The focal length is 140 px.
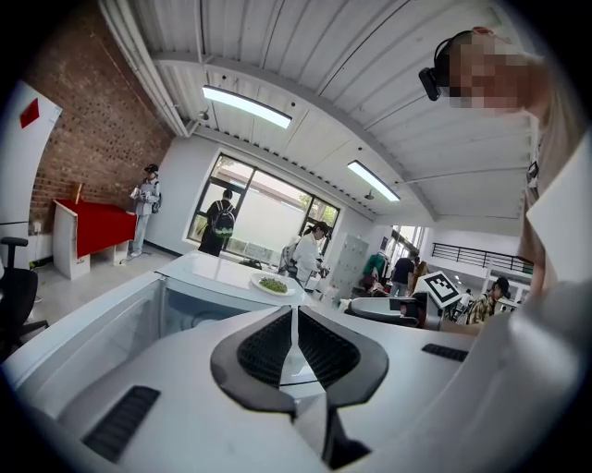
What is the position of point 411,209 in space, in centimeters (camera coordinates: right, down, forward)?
(289.6, -77.6, 290.4)

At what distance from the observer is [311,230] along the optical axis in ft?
5.963

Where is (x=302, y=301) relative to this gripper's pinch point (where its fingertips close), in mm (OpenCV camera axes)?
(12, 144, 317)

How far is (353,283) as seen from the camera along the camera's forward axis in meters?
3.788

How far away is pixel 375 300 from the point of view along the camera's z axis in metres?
0.199

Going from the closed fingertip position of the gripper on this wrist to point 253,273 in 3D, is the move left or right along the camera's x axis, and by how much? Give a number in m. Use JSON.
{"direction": "left", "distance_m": 0.154}

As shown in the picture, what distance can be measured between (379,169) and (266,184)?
257.3 centimetres

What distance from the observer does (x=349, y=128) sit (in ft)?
4.591

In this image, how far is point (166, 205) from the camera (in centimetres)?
238.7

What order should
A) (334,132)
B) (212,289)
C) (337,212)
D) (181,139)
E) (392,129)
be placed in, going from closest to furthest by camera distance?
(212,289)
(392,129)
(334,132)
(181,139)
(337,212)

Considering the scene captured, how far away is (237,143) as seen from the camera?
8.744 feet

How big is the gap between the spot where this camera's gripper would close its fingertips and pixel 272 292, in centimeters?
31.0

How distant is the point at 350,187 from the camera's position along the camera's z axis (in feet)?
10.782

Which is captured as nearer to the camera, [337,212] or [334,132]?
[334,132]

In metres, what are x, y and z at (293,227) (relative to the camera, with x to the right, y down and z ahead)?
(-0.056, -0.333, 3.769)

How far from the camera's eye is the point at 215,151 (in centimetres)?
262.6

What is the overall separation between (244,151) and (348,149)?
2.277 m

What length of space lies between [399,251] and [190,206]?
6.918 meters

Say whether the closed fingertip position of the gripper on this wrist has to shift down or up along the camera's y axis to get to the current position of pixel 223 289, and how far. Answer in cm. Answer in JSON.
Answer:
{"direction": "down", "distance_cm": 6.9}

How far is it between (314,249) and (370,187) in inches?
89.70

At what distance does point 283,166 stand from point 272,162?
0.921ft

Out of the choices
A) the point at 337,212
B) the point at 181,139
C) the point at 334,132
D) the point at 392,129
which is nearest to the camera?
the point at 392,129

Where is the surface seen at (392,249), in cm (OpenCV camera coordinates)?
(373.7, 38.2, 478.8)

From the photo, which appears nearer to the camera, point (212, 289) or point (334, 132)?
point (212, 289)

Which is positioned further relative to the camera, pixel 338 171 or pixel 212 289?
pixel 338 171

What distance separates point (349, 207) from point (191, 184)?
4.125 m

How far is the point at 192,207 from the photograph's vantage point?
2638mm
